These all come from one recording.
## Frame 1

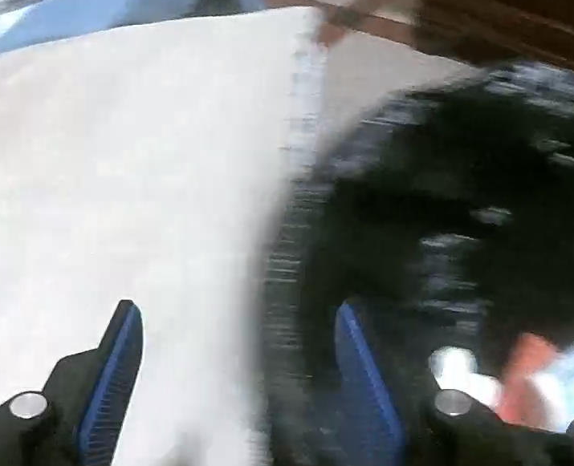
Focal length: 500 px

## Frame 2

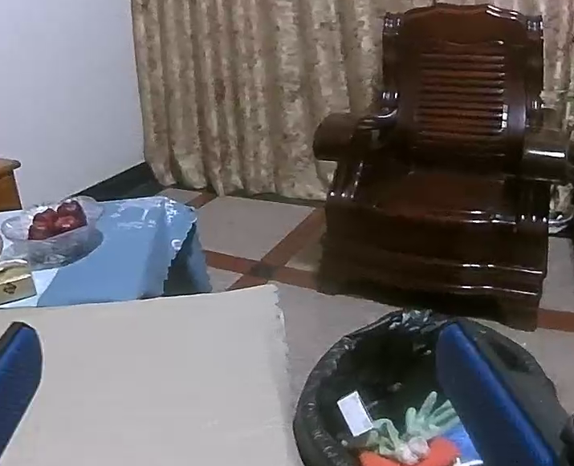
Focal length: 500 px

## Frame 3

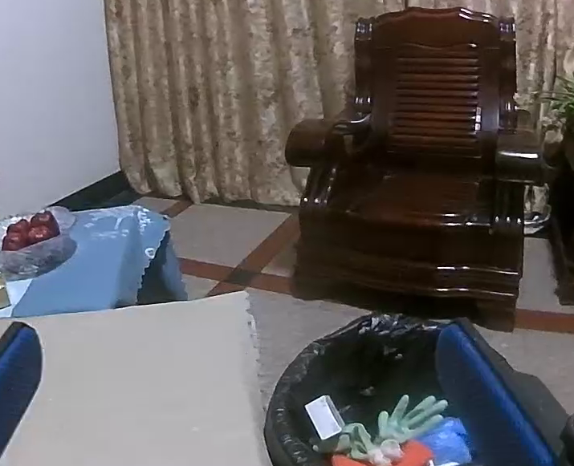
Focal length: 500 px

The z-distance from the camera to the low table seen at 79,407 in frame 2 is 65.4cm.
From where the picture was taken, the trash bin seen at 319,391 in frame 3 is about 71.1cm away.
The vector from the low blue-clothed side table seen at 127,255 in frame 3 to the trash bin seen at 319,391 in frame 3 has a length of 67.7cm.
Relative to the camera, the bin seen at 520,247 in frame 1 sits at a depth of 36.5cm.
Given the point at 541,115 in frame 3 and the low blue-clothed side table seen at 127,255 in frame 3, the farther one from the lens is the point at 541,115 in frame 3.
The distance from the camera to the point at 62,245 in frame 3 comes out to 110.4cm.
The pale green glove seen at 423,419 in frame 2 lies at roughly 70.7cm from the camera.
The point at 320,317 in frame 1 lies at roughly 27.3cm from the camera.
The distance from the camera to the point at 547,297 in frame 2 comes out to 163.1cm.
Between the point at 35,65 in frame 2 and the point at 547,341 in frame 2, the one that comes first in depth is the point at 547,341 in frame 2.
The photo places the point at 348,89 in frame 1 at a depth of 123.3cm.
